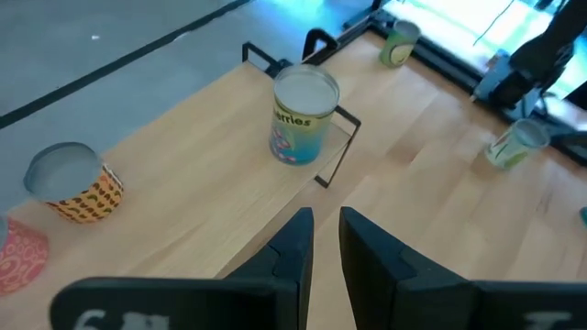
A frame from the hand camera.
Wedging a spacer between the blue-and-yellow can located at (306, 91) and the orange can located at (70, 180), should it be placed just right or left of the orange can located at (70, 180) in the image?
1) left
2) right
2
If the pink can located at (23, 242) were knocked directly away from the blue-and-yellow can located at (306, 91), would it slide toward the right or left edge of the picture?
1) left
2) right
1
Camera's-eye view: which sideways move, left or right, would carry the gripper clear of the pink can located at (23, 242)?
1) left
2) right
2
